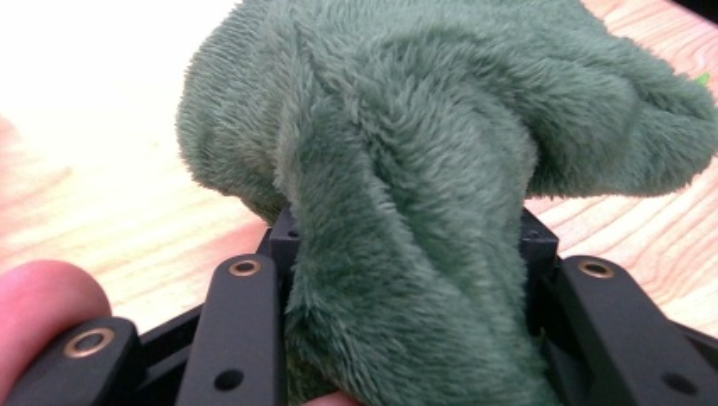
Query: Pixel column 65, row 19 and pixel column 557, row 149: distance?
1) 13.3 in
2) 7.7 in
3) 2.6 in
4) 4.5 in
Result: 1)
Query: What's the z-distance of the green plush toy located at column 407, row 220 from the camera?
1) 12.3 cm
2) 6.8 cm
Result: 2)
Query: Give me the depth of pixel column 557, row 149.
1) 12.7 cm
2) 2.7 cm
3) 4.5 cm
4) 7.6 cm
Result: 4)
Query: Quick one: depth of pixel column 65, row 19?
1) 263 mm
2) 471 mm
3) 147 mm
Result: 1)
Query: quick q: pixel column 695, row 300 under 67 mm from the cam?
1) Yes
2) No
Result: 2)
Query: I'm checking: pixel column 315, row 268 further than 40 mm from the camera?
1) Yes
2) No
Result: 1)
